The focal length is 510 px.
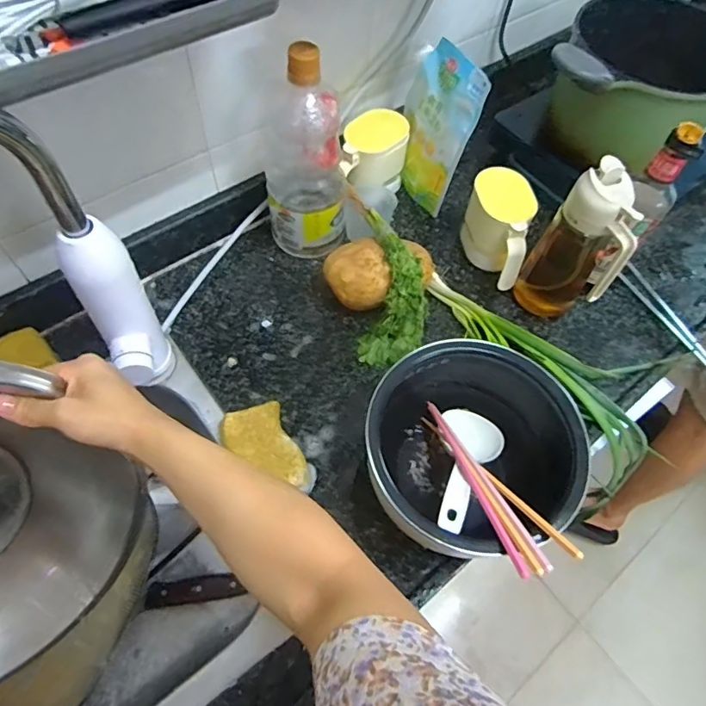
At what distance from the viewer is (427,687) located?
231 mm

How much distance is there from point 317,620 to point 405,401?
287 millimetres

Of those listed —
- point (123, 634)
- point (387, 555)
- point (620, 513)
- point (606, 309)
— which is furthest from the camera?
point (620, 513)

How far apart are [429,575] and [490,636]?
0.878 metres

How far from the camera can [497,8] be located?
77.3 centimetres

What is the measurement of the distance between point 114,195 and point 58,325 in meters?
0.188

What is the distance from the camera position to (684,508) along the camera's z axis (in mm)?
1529

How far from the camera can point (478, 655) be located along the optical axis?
4.000 feet

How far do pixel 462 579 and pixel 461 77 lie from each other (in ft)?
3.643

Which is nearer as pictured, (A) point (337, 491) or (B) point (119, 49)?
(B) point (119, 49)

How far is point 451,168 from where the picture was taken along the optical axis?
69.0 centimetres

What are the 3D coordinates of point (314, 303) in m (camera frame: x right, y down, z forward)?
(-0.051, -0.066, 0.679)

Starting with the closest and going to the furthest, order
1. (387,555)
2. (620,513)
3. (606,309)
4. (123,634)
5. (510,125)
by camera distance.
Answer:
1. (387,555)
2. (123,634)
3. (606,309)
4. (510,125)
5. (620,513)

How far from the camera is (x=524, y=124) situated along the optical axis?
0.795m

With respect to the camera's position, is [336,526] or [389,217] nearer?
[336,526]

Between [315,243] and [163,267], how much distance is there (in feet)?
0.676

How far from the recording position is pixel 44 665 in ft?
1.755

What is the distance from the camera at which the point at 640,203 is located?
1.914 feet

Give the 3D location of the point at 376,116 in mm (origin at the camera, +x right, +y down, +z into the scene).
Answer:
(33, -331, 714)

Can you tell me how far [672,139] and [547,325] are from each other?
0.254 meters

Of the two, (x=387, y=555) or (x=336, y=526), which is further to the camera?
(x=387, y=555)

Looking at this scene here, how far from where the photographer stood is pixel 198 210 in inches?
26.34

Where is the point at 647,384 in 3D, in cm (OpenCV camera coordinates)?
(36.9, 3.9, 64.0)
